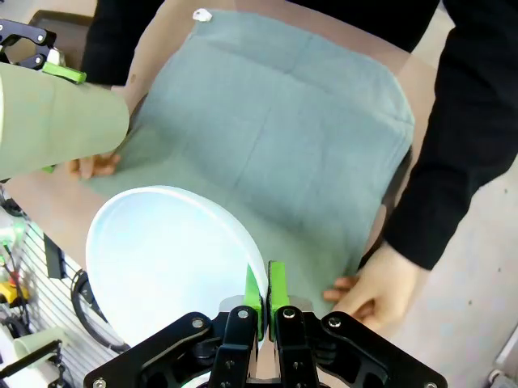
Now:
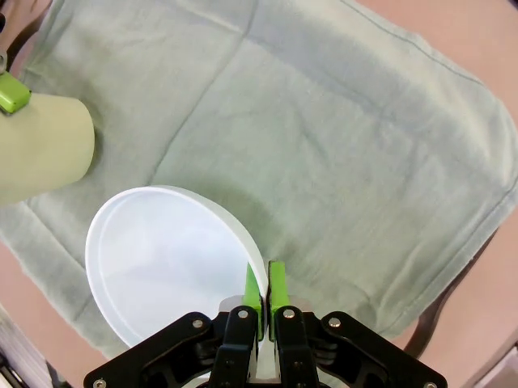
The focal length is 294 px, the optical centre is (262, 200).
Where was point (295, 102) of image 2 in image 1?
[309, 125]
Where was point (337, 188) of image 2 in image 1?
[333, 157]
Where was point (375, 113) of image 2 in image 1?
[343, 124]
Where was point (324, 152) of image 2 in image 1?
[325, 143]
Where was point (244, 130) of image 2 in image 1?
[290, 140]
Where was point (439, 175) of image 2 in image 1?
[375, 143]
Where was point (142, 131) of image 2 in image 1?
[240, 147]
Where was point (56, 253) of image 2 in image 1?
hidden
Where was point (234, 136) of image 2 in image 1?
[286, 143]
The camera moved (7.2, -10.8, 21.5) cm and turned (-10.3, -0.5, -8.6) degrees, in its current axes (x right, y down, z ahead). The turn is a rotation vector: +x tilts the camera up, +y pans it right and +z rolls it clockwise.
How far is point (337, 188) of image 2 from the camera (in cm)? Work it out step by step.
Same point in image 1: (333, 157)
Lens distortion: small
Without the rotation = (333, 157) rotated by (10.3, 0.5, 8.6) degrees = (349, 113)
Shift in y = 113 − 188 = -75 px
Pixels from centre = 113 − 200 = -87 px
Depth = (focal length × move down − pixels from centre × move ahead) ÷ shift = (294 × (-10.8) − (-87) × 21.5) ÷ (-75) = (-3175.2 − (-1870.5)) ÷ (-75) = -1304.7 ÷ (-75) = 17.4 cm
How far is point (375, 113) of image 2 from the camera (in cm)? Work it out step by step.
Same point in image 1: (343, 124)
Lens distortion: too large to triangulate
Depth by eye ≈ 15.8 cm
